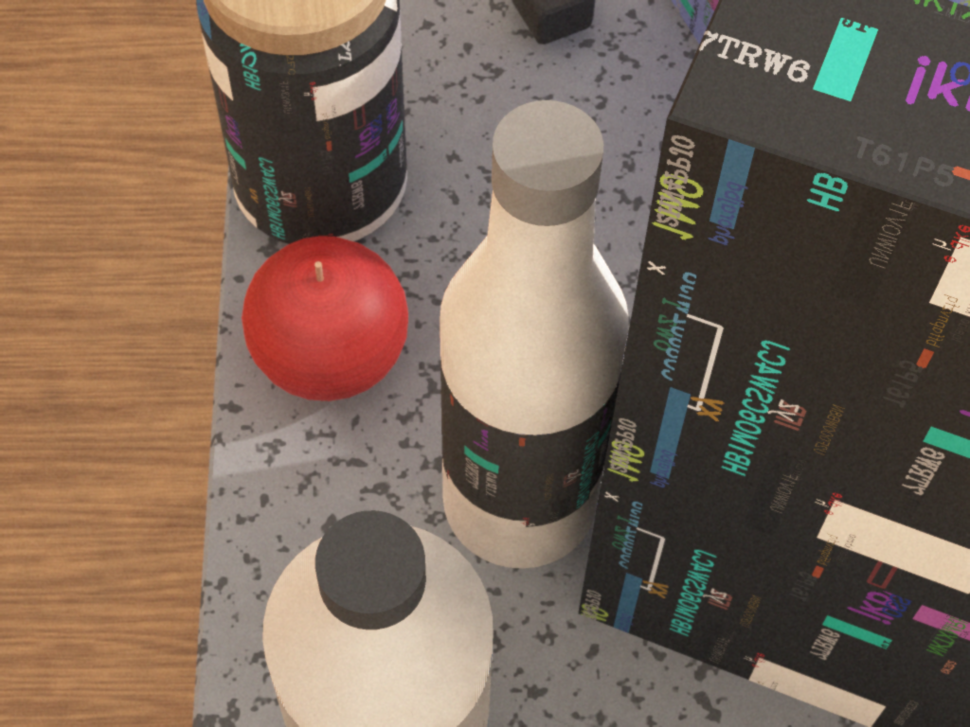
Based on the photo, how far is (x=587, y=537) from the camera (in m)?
0.653

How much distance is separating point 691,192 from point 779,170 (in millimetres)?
25

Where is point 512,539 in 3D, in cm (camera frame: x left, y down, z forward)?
(-1.0, 6.4, 62.2)

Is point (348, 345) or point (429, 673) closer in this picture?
point (429, 673)

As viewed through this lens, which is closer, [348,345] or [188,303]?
[348,345]

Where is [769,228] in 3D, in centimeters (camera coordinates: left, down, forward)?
(-6.5, -3.1, 38.7)

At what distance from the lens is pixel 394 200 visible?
71.0cm

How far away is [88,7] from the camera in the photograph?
1.857 meters

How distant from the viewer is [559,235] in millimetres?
472

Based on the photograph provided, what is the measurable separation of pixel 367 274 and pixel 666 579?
0.165 meters

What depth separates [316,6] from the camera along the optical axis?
59.5 cm

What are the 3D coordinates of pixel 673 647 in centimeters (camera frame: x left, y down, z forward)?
(-7.0, 10.5, 62.8)

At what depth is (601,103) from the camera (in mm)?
753

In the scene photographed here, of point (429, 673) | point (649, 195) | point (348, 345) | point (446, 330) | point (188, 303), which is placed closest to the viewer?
point (429, 673)

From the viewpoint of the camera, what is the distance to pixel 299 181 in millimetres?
665

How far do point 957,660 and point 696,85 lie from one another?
0.252 meters

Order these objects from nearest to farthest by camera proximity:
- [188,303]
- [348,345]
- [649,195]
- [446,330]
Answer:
[446,330], [348,345], [649,195], [188,303]

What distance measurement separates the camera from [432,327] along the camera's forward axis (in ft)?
2.285

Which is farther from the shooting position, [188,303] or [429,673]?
[188,303]

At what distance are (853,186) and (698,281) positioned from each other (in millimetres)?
62

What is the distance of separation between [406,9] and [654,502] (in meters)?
0.332

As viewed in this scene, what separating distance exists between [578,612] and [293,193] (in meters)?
0.199

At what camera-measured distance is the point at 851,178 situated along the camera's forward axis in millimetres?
361
